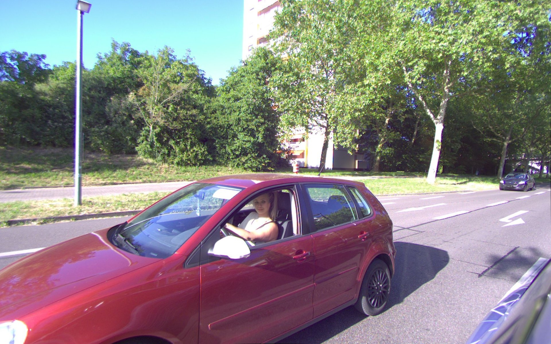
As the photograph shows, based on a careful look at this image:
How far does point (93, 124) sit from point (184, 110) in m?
5.81

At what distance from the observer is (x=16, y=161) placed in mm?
15565

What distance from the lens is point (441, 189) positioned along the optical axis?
1939 centimetres

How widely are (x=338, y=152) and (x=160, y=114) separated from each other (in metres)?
32.6

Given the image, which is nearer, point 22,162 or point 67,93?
point 22,162

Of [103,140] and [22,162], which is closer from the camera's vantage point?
[22,162]

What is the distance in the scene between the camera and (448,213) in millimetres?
10021

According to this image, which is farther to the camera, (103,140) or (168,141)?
(168,141)

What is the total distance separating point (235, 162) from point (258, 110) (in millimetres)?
4539

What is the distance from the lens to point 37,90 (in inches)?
800

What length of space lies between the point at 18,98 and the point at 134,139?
21.9ft

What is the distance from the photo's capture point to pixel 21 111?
1666 cm

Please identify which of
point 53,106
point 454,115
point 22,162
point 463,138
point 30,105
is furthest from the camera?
point 463,138

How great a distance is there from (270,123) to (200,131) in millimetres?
5824

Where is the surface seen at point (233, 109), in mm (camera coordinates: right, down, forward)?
(-3106, -4693, 23231)

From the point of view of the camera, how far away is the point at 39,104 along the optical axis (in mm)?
17670

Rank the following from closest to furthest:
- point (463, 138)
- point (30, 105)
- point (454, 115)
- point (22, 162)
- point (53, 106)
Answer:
point (22, 162), point (30, 105), point (53, 106), point (454, 115), point (463, 138)

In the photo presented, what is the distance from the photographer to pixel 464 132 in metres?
43.1

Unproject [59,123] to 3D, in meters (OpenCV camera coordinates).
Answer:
(-13.17, -2.69, 17.68)

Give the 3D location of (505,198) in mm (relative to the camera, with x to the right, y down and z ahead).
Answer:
(12876, 1564, 15679)

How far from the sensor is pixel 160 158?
1898 centimetres

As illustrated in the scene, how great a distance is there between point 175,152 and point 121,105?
463 centimetres

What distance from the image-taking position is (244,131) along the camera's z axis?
2230 cm
